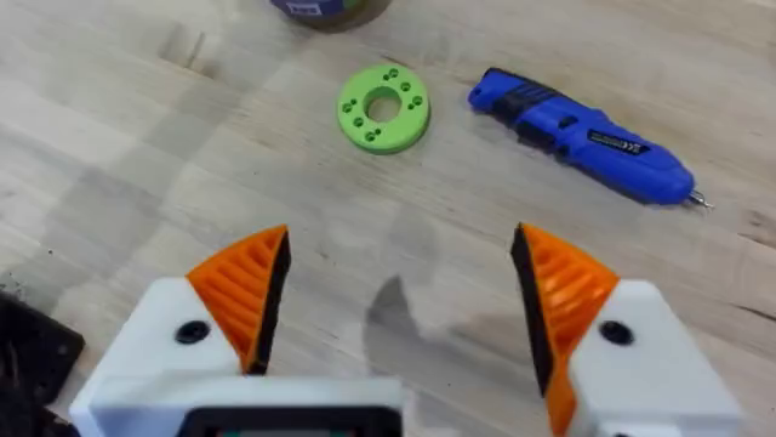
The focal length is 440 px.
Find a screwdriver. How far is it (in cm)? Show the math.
Position in the image: (586, 134)
Edges: (479, 83), (708, 204)
Span in the image = √((708 − 479)² + (204 − 83)²) = 259 px
Real span ≈ 23.4 cm
Distance = focal length × real span ÷ span in the image = 440 × 23.4 ÷ 259 = 39.8 cm
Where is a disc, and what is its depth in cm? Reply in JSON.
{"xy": [382, 108], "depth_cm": 44.8}
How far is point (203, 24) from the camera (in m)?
0.494
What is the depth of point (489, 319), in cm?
39.8
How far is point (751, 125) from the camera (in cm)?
41.0
